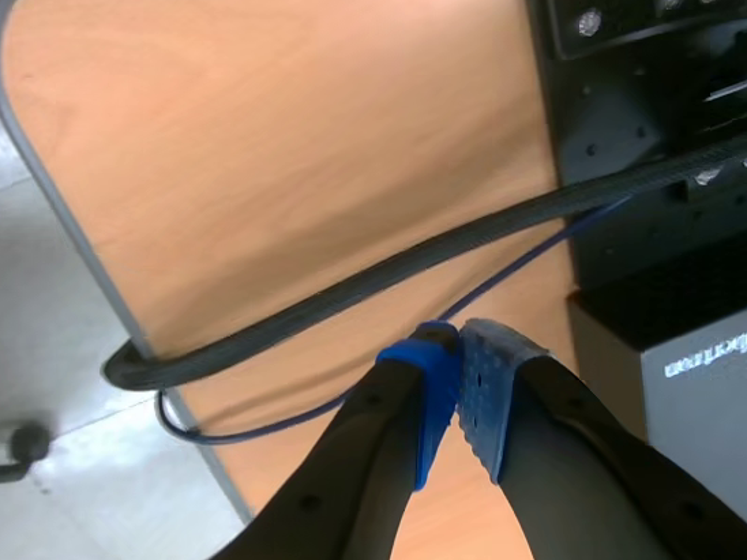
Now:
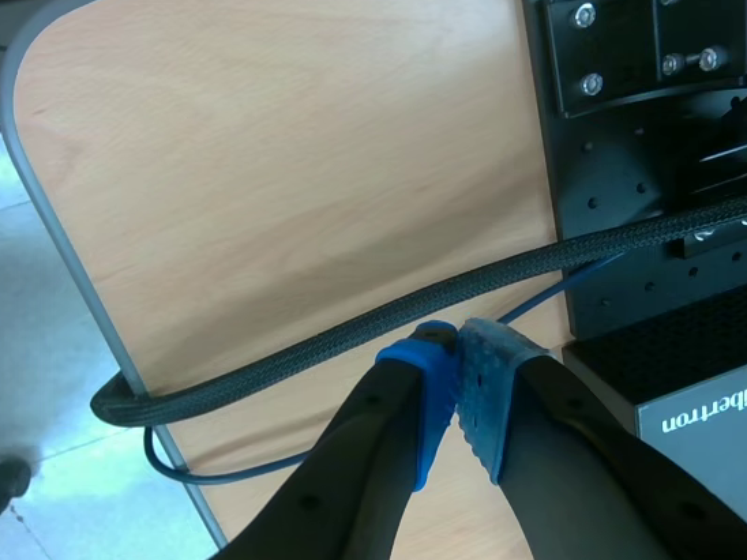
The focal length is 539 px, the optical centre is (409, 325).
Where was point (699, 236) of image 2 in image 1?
[702, 179]
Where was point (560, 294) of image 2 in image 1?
[563, 244]
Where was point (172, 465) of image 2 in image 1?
[184, 427]
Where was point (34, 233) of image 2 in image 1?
[38, 211]
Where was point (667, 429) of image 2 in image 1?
[669, 374]
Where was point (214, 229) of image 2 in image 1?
[212, 190]
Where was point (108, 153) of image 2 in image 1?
[101, 116]
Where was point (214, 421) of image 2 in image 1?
[224, 382]
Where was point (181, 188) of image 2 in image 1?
[177, 150]
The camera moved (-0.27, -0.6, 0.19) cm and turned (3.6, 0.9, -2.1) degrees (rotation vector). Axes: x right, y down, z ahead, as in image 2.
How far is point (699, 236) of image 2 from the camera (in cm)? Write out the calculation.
In image 1: (702, 179)
Lens distortion: small
Without the rotation = (702, 179) rotated by (-3.6, -0.9, 2.1) degrees = (691, 226)
Disparity in y = 226 - 236 = -10 px
Pixels from centre = 226 - 325 = -99 px
Depth = (focal length × move down - pixels from centre × move ahead) / disparity = (539 × (-0.6) - (-99) × 0.19) / (-10) = (-323.4 - (-18.81)) / (-10) = -304.59 / (-10) = 30.5 cm
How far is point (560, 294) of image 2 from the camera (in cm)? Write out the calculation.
In image 1: (563, 244)
Lens distortion: small
Without the rotation = (563, 244) rotated by (-3.6, -0.9, 2.1) degrees = (555, 284)
Disparity in y = 284 - 294 = -10 px
Pixels from centre = 284 - 325 = -41 px
Depth = (focal length × move down - pixels from centre × move ahead) / disparity = (539 × (-0.6) - (-41) × 0.19) / (-10) = (-323.4 - (-7.79)) / (-10) = -315.61 / (-10) = 31.6 cm
